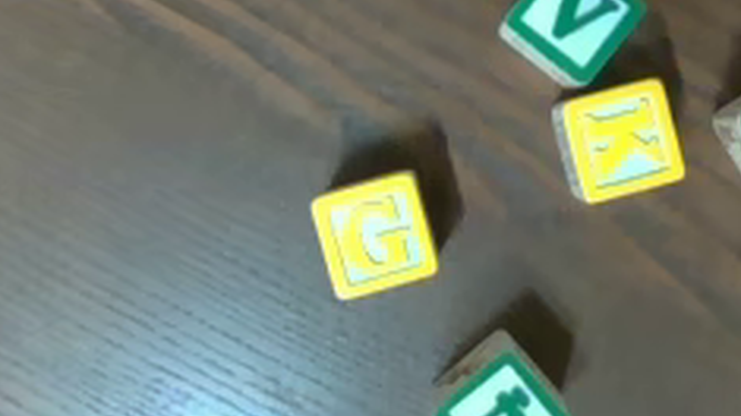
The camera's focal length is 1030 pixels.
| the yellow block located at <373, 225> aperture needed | 3.1 cm |
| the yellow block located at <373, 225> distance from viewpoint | 29.0 cm |
